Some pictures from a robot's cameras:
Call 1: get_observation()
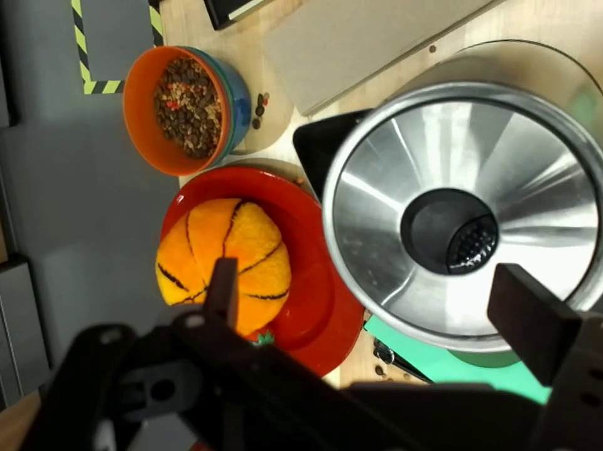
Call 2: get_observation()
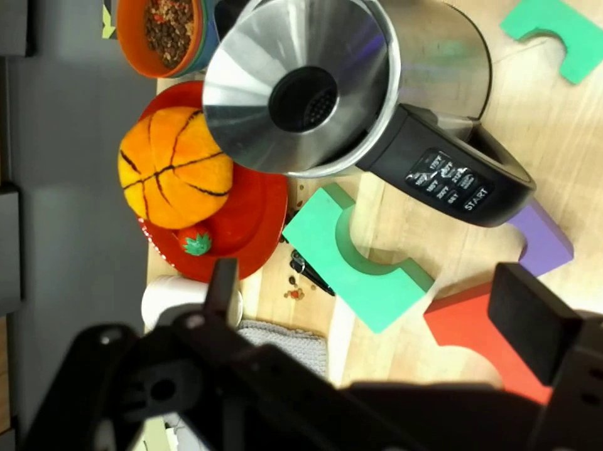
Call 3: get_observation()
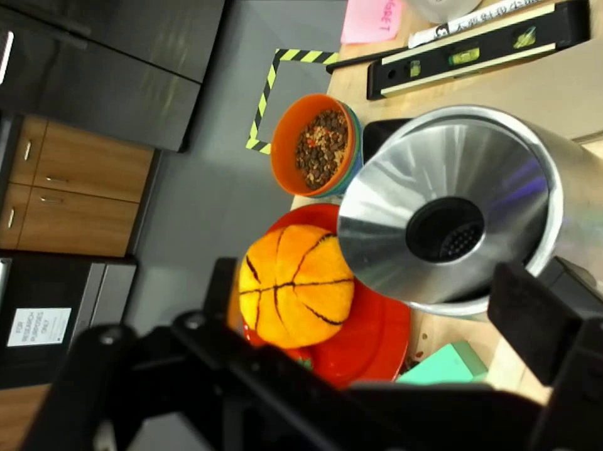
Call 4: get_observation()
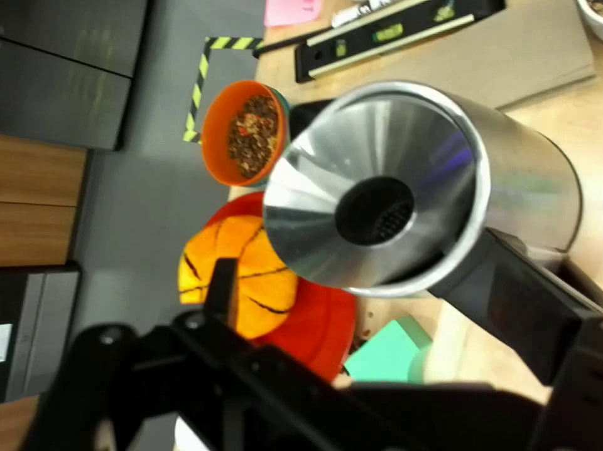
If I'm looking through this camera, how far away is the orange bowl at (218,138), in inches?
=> 21.7 inches
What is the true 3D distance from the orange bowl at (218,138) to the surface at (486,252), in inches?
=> 15.8 inches
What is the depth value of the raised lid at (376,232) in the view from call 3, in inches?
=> 9.8 inches
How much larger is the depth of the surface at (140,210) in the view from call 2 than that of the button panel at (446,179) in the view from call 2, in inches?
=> 10.4 inches
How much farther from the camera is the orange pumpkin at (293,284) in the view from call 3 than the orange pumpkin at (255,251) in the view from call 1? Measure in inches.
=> 2.7 inches
